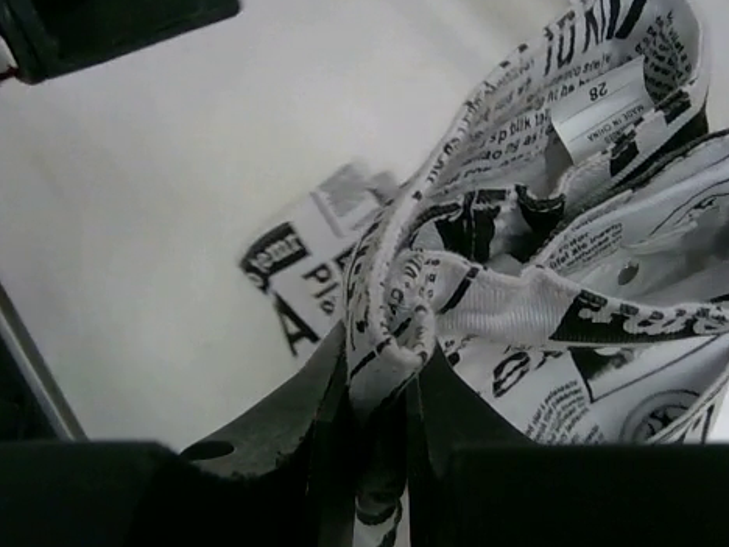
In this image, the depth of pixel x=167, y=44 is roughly 57 centimeters.
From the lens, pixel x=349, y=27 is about 53 centimeters away.
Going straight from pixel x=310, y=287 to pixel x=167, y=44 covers 27 centimeters.
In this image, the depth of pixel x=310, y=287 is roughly 49 centimeters.
